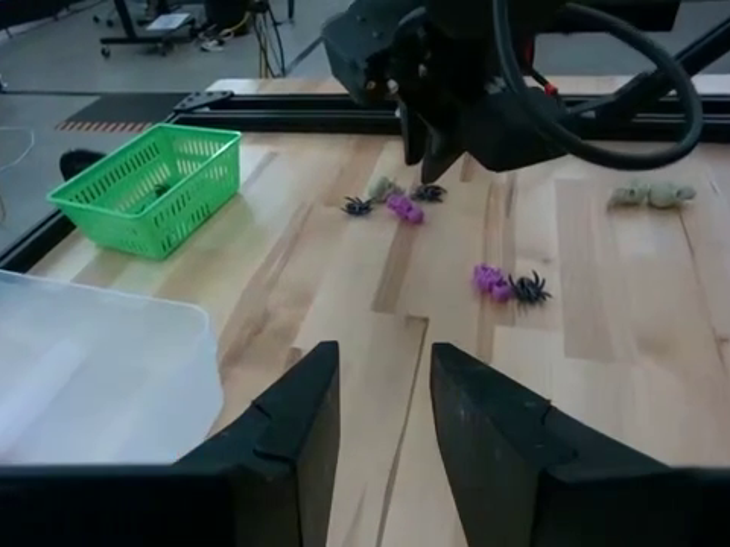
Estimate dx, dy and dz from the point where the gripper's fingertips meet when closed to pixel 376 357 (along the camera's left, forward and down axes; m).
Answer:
(-0.002, 0.212, 0.035)

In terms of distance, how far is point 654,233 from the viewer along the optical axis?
39.5cm

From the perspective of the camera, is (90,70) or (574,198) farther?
(90,70)

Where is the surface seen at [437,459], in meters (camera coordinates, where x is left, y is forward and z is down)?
(-0.038, 0.265, 0.100)

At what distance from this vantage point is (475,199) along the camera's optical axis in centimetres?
45.2

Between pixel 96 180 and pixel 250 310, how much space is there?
217mm

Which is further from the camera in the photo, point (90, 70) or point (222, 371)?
point (90, 70)

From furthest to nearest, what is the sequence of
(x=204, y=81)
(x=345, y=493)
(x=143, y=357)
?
(x=204, y=81) > (x=143, y=357) > (x=345, y=493)

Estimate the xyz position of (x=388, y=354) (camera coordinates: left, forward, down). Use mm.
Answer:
(-15, 323, 53)

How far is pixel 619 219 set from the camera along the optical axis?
16.22 inches

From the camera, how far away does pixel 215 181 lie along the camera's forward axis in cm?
45.5

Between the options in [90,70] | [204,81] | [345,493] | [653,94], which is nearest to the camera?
[345,493]

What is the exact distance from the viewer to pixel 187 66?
356.1cm

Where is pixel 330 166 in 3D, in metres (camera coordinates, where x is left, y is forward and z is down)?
(0.037, 0.523, -0.114)

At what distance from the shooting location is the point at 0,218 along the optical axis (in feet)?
7.185

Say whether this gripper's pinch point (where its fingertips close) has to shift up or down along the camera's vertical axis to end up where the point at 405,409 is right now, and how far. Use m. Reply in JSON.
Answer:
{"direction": "down", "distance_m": 0.060}

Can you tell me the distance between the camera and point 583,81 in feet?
1.989

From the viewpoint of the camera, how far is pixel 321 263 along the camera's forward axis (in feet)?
1.316

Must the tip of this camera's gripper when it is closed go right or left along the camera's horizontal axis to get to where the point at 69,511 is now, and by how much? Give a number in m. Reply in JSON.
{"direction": "left", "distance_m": 0.026}

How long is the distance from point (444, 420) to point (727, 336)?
0.303 meters

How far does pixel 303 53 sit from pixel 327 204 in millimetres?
3275

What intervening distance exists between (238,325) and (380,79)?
0.194 meters

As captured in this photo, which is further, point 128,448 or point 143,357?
point 143,357

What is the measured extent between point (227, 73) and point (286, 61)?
0.421 m

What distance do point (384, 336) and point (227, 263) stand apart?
0.158m

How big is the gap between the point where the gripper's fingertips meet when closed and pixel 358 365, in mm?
212

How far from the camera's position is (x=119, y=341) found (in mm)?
324
